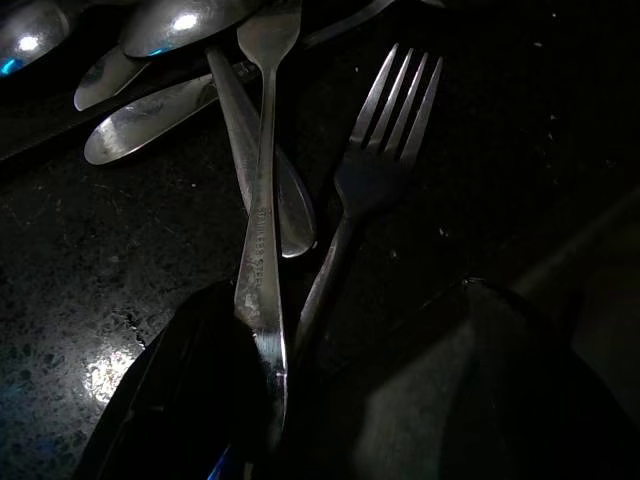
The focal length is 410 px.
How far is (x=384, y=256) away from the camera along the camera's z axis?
0.13 metres

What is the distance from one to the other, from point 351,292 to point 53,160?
109 mm

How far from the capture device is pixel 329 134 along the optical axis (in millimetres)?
144

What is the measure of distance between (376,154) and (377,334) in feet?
0.20

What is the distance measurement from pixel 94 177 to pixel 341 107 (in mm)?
89

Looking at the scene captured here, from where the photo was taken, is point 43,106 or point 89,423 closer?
point 89,423

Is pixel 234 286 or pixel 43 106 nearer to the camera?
pixel 234 286

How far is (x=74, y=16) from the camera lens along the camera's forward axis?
5.86 inches

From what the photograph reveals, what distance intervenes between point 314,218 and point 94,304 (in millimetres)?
70

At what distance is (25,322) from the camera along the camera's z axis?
0.380 feet

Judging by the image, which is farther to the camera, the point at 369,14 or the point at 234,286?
the point at 369,14

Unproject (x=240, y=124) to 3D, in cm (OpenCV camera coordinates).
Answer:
(-2.6, -3.5, 13.1)

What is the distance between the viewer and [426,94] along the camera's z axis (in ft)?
0.50

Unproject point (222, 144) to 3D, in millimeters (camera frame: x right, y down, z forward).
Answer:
(-34, -30, 140)

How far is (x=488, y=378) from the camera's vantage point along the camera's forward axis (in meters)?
0.09

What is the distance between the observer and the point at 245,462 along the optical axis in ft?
0.28

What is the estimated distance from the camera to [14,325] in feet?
0.38

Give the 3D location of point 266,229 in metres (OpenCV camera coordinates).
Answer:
(-0.015, -0.001, 0.114)

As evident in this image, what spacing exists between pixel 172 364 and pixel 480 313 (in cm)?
7.2

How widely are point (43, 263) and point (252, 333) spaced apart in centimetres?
7.6

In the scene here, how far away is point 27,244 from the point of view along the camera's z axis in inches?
4.94
